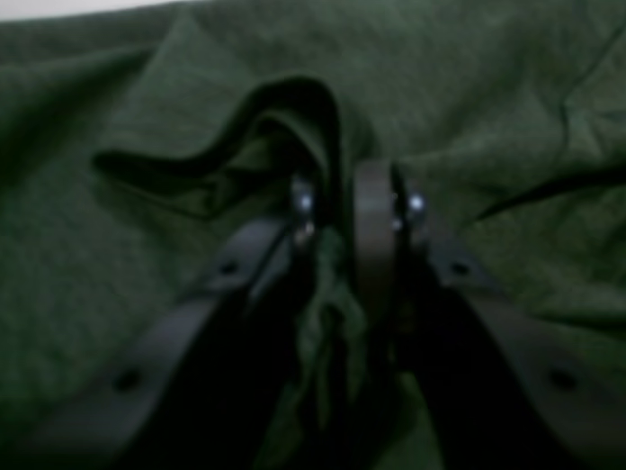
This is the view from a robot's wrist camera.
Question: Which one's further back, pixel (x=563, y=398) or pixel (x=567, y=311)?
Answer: Pixel (x=567, y=311).

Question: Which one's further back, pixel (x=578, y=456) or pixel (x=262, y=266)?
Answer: Pixel (x=262, y=266).

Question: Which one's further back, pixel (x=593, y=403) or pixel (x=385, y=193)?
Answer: Pixel (x=385, y=193).

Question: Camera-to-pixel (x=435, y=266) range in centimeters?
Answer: About 9 cm.

